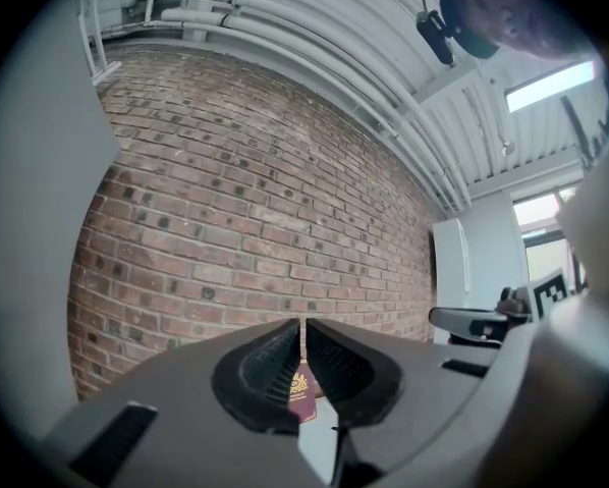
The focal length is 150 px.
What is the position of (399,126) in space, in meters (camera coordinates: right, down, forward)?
(0.827, -1.002, 1.000)

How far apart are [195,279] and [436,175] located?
239.5 centimetres

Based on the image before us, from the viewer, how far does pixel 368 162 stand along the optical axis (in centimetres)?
96.2

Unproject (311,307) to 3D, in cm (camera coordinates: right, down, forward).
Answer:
(2.6, 24.1, 55.9)

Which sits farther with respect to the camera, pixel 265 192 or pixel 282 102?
pixel 282 102

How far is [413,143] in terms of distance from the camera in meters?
1.131

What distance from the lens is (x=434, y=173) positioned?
1425 millimetres

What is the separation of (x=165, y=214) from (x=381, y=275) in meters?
0.996

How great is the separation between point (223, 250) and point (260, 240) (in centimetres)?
12.4

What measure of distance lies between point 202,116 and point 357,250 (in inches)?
36.91

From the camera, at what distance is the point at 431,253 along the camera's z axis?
1294 millimetres

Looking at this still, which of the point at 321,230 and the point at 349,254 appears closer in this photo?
the point at 321,230

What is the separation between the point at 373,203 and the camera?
34.65 inches

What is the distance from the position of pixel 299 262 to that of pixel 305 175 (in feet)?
1.269

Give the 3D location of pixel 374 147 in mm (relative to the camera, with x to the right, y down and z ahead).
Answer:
(583, -799, 1081)

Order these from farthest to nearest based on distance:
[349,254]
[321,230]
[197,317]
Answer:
[349,254] → [321,230] → [197,317]

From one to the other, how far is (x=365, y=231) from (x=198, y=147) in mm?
850

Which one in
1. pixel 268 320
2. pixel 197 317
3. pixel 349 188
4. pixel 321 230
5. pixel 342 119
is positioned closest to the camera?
pixel 197 317

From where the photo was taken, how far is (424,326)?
103.6 cm

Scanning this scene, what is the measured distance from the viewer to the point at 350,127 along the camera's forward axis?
96.6 centimetres

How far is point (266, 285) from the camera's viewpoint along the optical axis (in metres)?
0.492

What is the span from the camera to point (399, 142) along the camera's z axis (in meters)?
1.116
